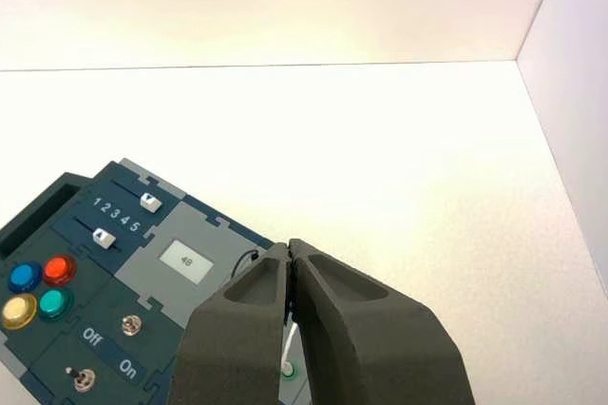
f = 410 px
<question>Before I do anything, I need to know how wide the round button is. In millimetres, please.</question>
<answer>approximately 30 millimetres</answer>
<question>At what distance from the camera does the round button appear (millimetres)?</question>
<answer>approximately 381 millimetres</answer>
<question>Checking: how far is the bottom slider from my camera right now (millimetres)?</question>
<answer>approximately 392 millimetres</answer>
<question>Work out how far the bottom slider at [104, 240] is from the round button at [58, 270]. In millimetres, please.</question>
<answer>approximately 50 millimetres</answer>
